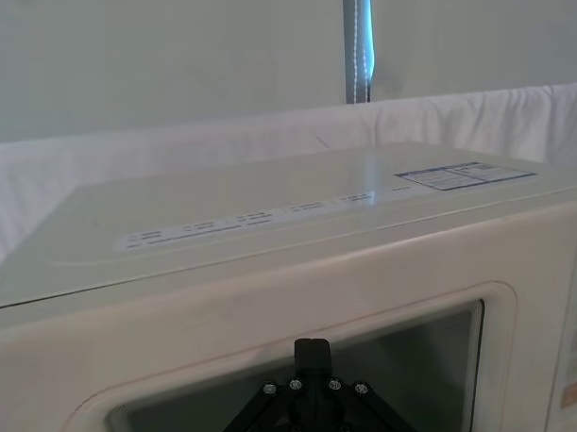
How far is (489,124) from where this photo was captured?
2.092 feet

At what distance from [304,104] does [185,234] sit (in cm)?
61.5

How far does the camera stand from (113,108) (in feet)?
2.275

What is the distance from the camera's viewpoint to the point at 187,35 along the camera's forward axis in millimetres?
694

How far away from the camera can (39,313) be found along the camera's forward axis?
155mm

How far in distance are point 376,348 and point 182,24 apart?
0.684 meters

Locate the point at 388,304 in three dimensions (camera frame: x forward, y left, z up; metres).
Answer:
(0.200, -0.054, -0.047)

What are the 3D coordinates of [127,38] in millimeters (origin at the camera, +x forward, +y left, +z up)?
(670, 289, 321)

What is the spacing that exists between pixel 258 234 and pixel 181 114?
0.580m

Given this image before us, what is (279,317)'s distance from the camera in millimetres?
180

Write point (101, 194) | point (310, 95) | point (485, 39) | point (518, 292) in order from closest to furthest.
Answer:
point (518, 292) → point (101, 194) → point (310, 95) → point (485, 39)

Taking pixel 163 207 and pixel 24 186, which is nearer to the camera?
pixel 163 207

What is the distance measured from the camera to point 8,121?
0.651 m

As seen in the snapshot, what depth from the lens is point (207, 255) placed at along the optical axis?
0.651 feet

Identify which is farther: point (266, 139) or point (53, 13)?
point (53, 13)

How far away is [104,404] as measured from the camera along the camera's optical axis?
164 mm

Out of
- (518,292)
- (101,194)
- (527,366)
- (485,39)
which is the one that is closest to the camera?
(518,292)

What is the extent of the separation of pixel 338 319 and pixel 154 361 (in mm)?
90

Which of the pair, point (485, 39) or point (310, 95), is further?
point (485, 39)

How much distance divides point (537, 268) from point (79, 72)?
742mm

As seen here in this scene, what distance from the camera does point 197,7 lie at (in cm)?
68.5

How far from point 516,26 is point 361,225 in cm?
93.4

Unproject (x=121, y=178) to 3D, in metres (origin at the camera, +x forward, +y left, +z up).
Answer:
(0.487, 0.218, 0.049)
